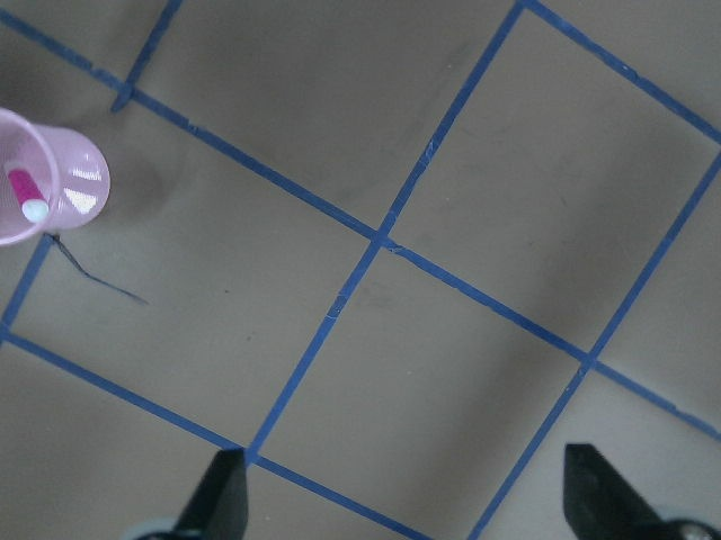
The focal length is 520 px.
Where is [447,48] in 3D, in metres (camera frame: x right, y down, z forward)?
(0.073, -0.192, 0.453)

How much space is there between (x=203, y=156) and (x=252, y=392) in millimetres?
219

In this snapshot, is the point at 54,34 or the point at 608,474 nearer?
the point at 608,474

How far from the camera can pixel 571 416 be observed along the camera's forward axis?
0.520 metres

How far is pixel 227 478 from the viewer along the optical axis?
12.8 cm

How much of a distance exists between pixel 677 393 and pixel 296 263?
400mm

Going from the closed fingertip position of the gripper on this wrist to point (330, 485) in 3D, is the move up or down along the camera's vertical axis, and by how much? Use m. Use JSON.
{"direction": "down", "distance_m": 0.154}

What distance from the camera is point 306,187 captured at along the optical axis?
0.464 meters

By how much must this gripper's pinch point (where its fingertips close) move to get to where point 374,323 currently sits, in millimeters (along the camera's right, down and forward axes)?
(-1, -8, 330)

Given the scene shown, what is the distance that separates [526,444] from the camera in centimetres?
52.1

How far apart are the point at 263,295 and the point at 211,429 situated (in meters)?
0.139

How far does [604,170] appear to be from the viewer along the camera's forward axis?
0.481m

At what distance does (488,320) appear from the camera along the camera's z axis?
1.631 feet

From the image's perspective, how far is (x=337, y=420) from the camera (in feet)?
1.650

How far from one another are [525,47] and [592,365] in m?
0.304

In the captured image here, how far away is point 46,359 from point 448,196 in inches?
15.46

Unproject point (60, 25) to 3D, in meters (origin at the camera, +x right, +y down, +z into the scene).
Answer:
(-0.249, -0.202, 0.428)

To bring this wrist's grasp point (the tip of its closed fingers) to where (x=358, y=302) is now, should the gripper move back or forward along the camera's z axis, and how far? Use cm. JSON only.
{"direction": "forward", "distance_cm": 32.5}

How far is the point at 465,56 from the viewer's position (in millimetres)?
455

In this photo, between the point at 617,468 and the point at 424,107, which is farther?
the point at 617,468

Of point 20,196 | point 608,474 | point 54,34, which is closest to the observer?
point 608,474

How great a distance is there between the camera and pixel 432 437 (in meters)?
0.513

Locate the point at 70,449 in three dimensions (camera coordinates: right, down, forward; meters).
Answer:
(-0.273, 0.168, 0.487)

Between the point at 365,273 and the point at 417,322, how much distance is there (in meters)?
0.068

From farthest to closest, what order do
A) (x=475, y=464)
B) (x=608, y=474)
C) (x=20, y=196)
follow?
(x=475, y=464) → (x=20, y=196) → (x=608, y=474)

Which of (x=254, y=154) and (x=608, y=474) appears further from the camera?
(x=254, y=154)

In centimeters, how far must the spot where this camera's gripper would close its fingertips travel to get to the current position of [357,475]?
38.2
